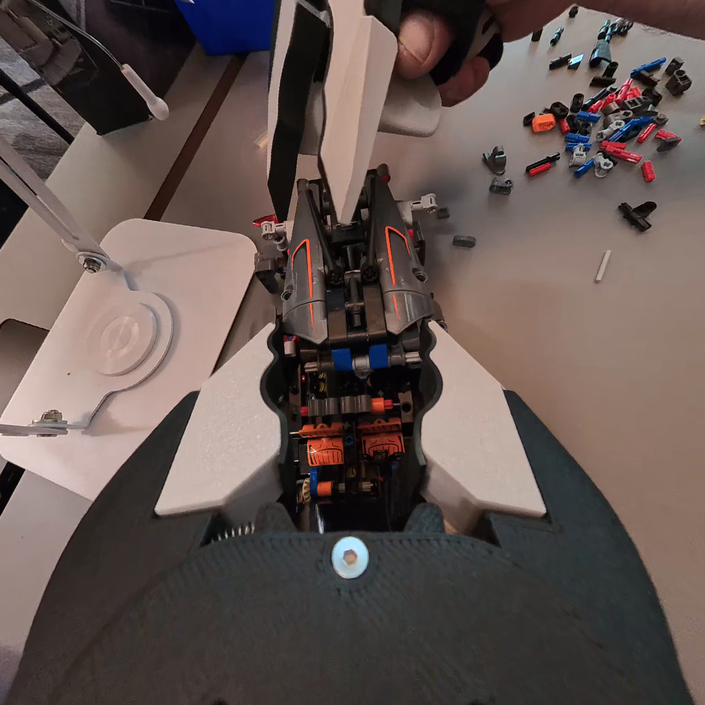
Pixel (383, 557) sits 4.9 cm from the camera.
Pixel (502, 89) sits 25.6 cm from the camera.
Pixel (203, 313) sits 23.8 cm from the camera.
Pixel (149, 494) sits 6.2 cm from the camera.
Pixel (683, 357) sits 17.3 cm from the camera.
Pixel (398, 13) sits 10.3 cm from the camera.
